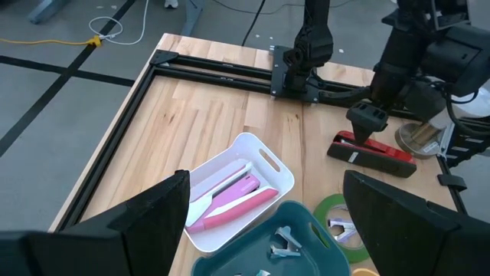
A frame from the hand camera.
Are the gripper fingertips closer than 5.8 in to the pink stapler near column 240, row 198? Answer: No
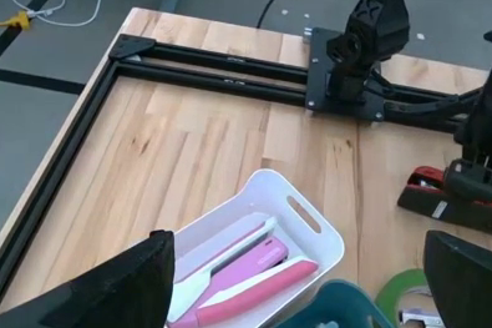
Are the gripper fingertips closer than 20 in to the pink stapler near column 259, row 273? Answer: Yes
